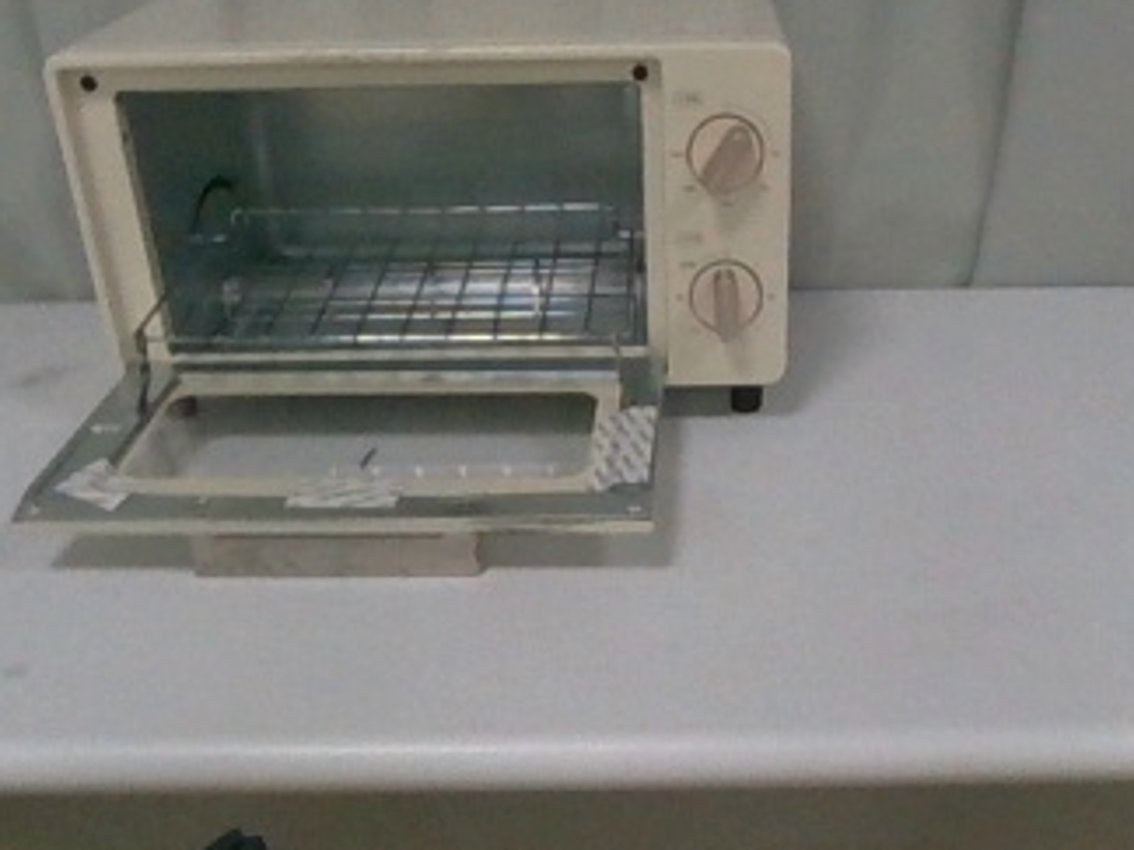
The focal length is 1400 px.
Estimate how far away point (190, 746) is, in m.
0.522
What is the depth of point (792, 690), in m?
0.544
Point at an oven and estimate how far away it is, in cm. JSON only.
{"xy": [421, 232], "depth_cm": 83.7}
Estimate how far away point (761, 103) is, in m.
0.681
